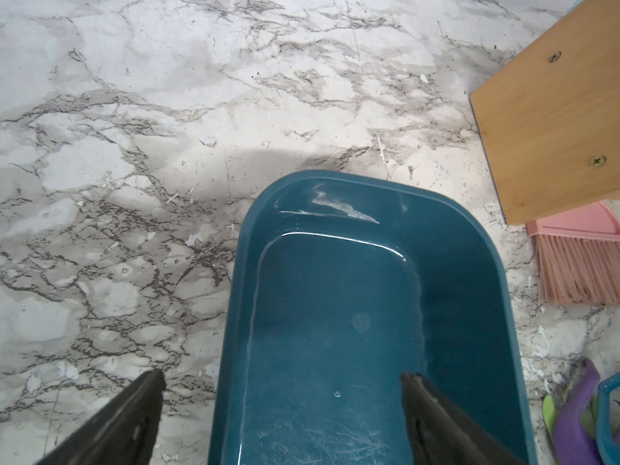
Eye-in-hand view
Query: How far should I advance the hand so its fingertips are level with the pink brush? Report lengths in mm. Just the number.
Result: 149
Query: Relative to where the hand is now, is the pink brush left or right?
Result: right
